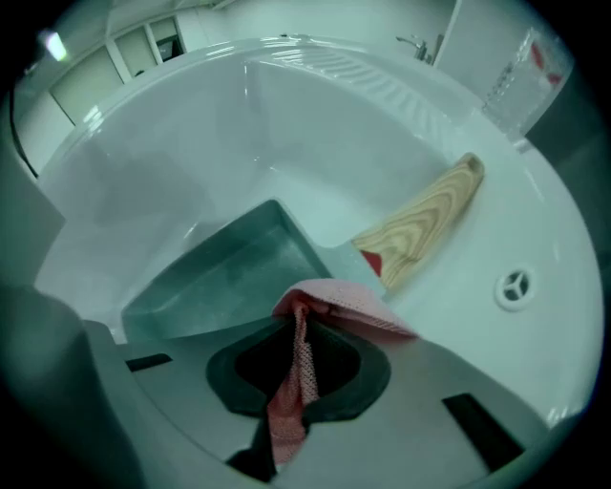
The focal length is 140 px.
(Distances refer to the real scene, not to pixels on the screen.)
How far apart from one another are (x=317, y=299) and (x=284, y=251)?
5.0 cm

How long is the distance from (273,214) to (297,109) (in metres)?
0.12

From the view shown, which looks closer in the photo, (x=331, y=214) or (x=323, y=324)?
(x=323, y=324)

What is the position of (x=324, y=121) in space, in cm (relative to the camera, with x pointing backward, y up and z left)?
(-12.0, 12.1, -2.0)

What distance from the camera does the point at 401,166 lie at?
11.2 centimetres

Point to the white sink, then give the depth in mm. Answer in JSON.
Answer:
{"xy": [285, 115], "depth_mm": 128}

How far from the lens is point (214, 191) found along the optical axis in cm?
15.4

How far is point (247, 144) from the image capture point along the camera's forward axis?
15.3 cm

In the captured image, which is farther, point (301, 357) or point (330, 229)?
point (330, 229)

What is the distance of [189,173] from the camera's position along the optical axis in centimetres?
12.8

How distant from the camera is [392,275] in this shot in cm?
7.8

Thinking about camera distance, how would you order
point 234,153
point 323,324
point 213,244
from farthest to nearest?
1. point 234,153
2. point 213,244
3. point 323,324

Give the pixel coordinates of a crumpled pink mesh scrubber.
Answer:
(328, 298)

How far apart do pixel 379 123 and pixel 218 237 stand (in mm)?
172

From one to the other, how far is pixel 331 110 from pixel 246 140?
105 millimetres

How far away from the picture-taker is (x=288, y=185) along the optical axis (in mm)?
167

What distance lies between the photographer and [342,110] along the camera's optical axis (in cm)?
10.6

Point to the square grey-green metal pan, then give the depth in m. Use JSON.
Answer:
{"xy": [229, 271], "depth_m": 0.128}

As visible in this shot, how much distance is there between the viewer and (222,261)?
0.13 m

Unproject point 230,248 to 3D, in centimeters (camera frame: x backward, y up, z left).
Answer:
(-12.4, -0.6, 6.7)
